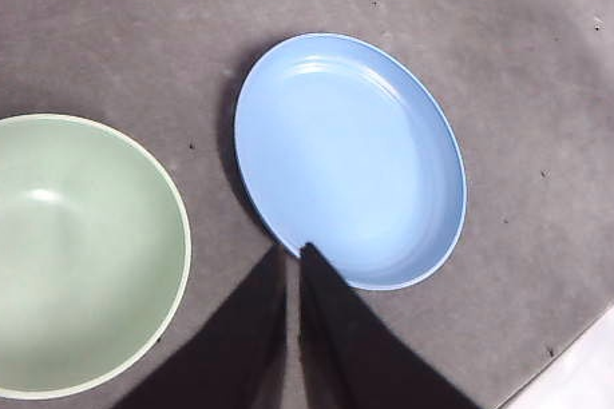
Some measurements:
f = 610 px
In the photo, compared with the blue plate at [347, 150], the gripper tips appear lower.
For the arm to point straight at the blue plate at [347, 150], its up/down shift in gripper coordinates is 11.5 centimetres down.
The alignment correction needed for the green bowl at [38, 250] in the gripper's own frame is 14.6 centimetres left and 12.1 centimetres down.
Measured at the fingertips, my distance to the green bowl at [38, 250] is 27.1 centimetres.
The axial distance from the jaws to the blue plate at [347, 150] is 32.0 centimetres.
